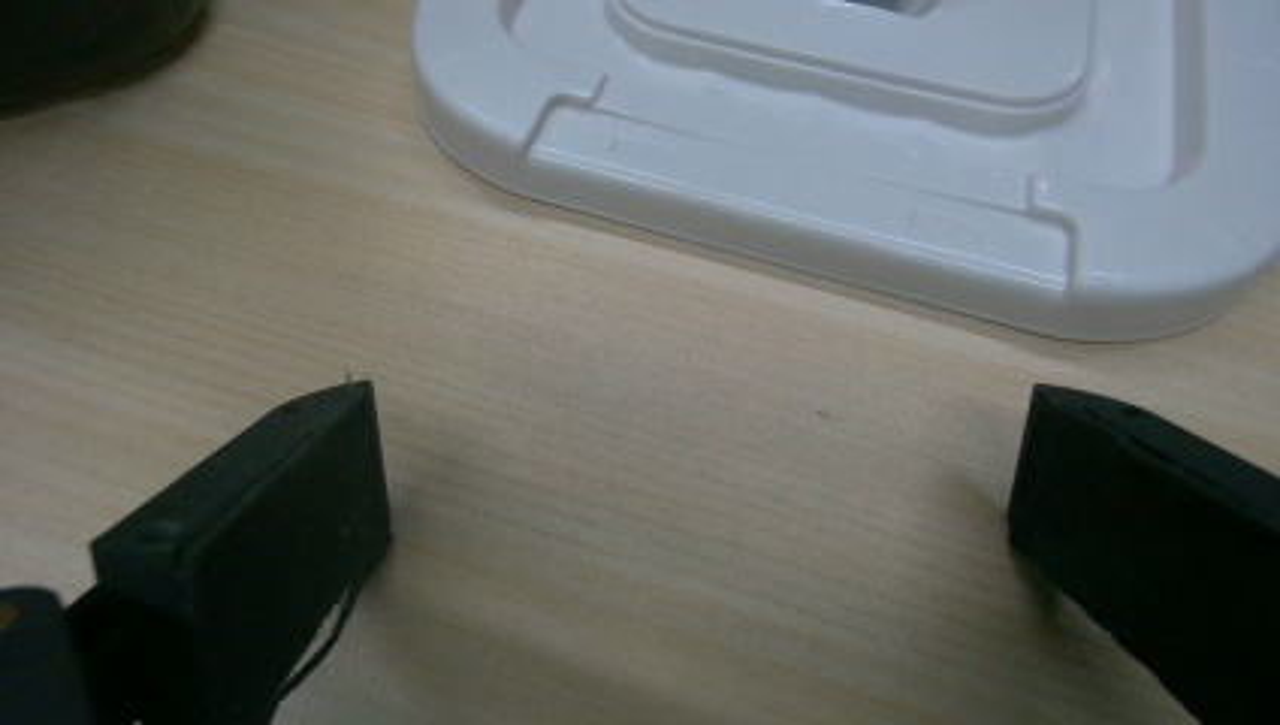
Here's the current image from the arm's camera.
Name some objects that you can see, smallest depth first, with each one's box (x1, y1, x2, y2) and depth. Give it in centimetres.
- black object: [0, 384, 392, 725]; 5.8 cm
- black object: [1008, 387, 1280, 725]; 7.1 cm
- white plastic tray: [414, 0, 1280, 341]; 12.0 cm

